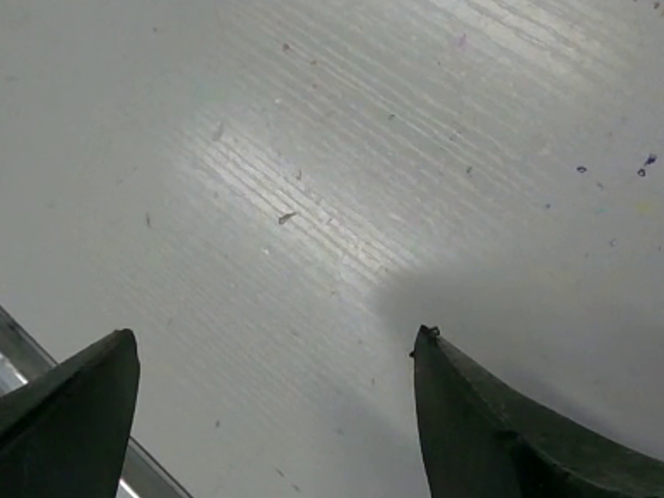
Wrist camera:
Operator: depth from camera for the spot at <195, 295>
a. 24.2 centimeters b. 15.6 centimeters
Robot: a.
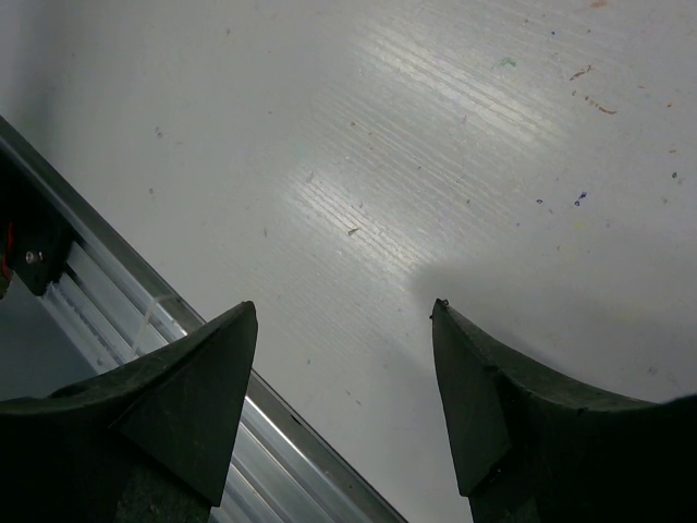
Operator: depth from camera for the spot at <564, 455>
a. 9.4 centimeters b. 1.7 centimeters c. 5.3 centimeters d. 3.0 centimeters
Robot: c.
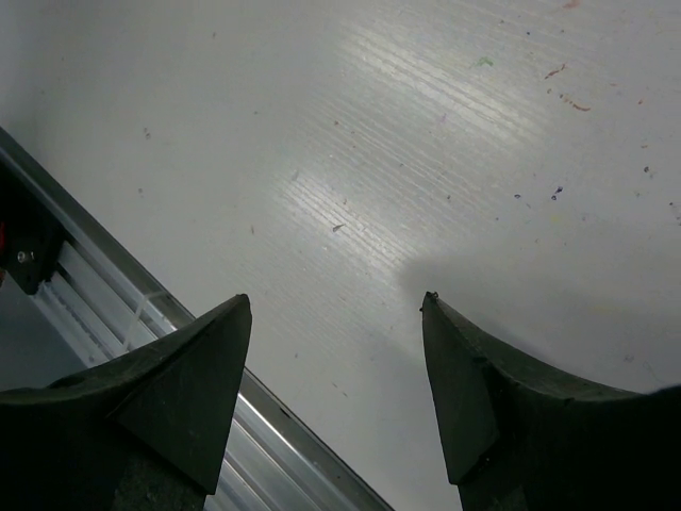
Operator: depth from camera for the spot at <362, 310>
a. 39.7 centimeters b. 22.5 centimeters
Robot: b.
